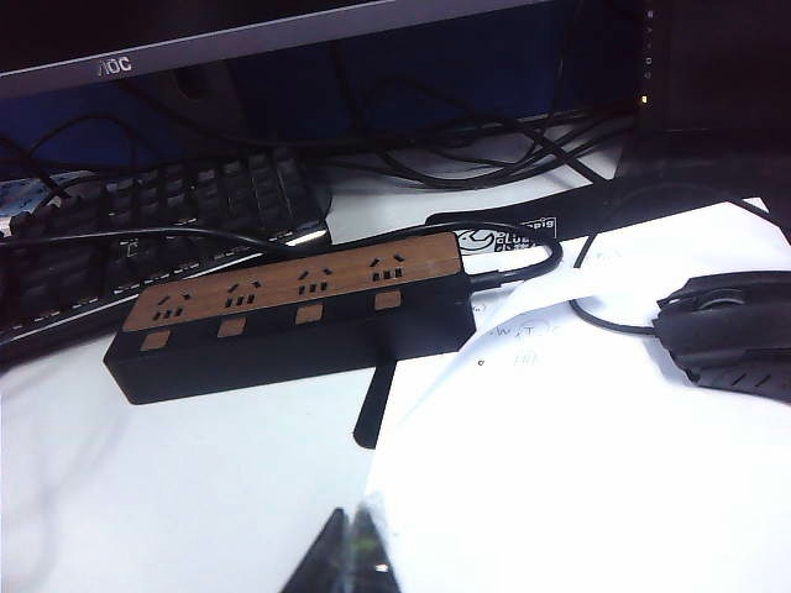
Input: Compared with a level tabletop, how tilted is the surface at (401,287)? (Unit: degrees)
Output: 0 deg
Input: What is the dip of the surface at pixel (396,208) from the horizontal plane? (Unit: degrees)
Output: 0 deg
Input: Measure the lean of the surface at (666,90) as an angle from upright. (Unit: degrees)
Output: 1 deg
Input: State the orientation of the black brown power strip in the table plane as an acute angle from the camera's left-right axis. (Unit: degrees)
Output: 2 deg
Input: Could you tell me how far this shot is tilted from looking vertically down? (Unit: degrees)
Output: 53 deg
